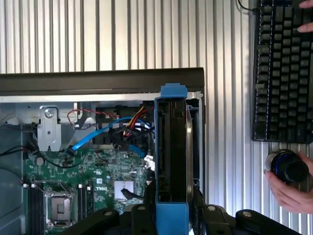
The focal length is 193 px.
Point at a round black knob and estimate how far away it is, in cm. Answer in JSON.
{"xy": [289, 167], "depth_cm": 38.0}
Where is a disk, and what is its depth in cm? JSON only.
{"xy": [171, 147], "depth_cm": 11.9}
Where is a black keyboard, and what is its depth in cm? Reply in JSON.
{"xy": [283, 73], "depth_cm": 40.6}
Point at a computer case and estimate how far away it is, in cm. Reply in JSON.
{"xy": [98, 80], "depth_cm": 29.7}
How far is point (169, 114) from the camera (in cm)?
12.1
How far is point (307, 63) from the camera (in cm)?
40.1
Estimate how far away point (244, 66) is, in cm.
44.5
